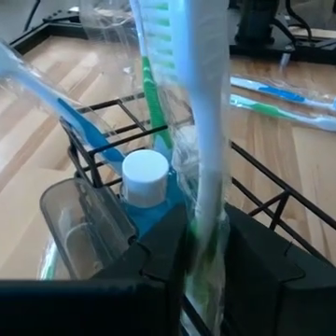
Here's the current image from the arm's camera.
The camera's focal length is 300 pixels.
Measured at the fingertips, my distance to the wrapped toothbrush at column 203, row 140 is 0.04 metres.
